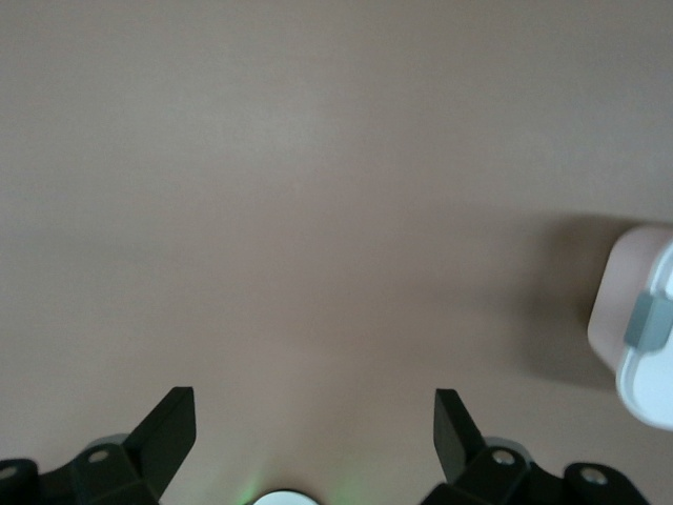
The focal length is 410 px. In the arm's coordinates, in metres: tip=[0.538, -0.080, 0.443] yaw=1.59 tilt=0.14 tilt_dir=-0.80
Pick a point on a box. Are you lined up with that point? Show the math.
Box: pixel (644, 321)
Going straight down, the gripper lands at: (363, 244)
Offset right in the picture ≈ 0.304 m
Offset up in the picture ≈ -0.060 m
Picture right, in the arm's axes = (cos(yaw), sin(yaw)) = (cos(1.59), sin(1.59)) = (-0.019, 1.000)
Picture up, in the arm's axes = (-sin(yaw), cos(yaw)) = (-1.000, -0.019)
Move = offset right × picture right + offset up × picture up = 0.304 × (-0.019, 1.000) + (-0.060) × (-1.000, -0.019) = (0.054, 0.305) m
Goal = tip + move = (0.538, -0.080) + (0.054, 0.305) = (0.592, 0.225) m
Length of the move = √(0.054² + 0.305²) = 0.310 m
Lined up (within 0.02 m)? 0.310 ≥ 0.02, so no
